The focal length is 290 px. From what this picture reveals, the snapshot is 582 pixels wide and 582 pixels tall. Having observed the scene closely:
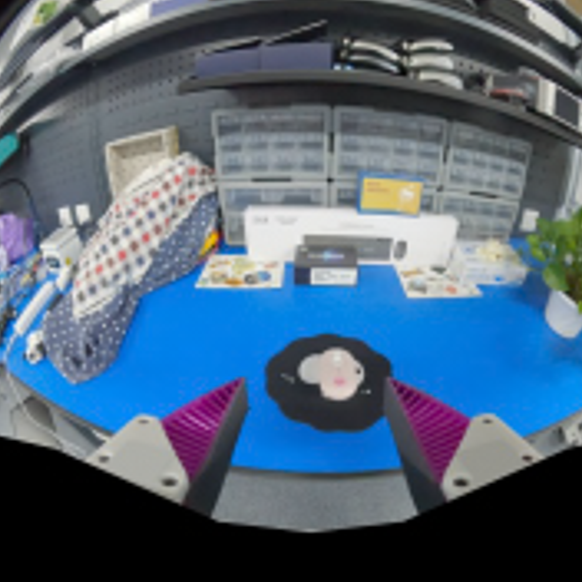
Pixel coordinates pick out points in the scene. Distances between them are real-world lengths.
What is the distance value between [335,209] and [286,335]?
1.094 feet

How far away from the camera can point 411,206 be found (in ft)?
2.053

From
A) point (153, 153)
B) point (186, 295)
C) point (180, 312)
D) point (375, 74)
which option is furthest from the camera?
point (153, 153)

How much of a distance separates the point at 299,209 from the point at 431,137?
380mm

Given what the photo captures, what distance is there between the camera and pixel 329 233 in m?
0.692

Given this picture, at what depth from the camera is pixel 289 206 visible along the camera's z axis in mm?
726

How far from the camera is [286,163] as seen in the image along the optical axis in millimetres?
665

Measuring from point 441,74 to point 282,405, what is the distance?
73.5 centimetres

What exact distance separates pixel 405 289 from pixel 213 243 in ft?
1.709

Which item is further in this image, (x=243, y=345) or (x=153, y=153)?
(x=153, y=153)

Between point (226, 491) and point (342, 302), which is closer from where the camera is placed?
point (342, 302)

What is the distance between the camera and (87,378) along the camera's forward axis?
17.24 inches

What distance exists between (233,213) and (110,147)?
51.9cm

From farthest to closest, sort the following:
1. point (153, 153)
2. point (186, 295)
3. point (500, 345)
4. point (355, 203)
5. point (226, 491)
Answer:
point (226, 491), point (153, 153), point (355, 203), point (186, 295), point (500, 345)

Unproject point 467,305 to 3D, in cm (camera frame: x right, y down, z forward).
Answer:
(41.1, 4.1, 58.6)

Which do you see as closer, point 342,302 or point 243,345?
point 243,345

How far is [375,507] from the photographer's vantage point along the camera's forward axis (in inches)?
34.08

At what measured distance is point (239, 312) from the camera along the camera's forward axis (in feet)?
1.992

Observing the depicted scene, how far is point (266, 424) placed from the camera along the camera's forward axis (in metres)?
0.403

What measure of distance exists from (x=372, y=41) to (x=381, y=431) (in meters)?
0.758

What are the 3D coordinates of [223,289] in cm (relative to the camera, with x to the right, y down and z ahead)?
(-16.1, -0.3, 67.6)

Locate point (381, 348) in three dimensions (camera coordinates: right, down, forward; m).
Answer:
(0.167, 0.109, 0.512)

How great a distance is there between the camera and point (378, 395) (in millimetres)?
431
